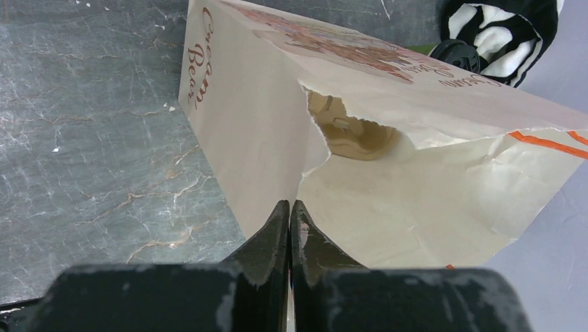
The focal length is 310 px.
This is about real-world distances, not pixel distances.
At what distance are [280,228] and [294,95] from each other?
60 millimetres

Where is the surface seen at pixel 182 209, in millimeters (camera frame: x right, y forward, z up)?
(-133, 372, -52)

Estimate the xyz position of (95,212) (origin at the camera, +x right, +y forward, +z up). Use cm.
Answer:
(-20.7, 32.3, -4.8)

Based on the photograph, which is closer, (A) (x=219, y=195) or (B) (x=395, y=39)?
(A) (x=219, y=195)

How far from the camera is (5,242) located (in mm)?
290

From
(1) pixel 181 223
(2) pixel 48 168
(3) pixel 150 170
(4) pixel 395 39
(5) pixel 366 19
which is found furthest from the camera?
(4) pixel 395 39

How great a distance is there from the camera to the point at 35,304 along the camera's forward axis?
320 mm

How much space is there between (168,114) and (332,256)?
29.5 cm

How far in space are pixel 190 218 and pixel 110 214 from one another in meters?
0.09

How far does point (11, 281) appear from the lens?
0.30 m

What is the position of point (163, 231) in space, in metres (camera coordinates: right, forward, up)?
(-0.155, 0.368, -0.077)

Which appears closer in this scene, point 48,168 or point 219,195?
point 48,168

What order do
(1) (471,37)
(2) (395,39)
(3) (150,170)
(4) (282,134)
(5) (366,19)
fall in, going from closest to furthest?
(4) (282,134), (3) (150,170), (5) (366,19), (2) (395,39), (1) (471,37)

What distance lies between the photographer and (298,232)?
10.2 cm

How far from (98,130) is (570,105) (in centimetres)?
76.7

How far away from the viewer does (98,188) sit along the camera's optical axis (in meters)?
0.32

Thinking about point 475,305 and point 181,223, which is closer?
point 475,305

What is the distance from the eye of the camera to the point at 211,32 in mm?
229

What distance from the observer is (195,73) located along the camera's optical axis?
0.884 feet

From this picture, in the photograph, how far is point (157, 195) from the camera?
351 millimetres

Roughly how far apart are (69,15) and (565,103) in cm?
77.8

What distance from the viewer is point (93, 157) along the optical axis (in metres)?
0.31

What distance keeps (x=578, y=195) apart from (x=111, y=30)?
0.77 m
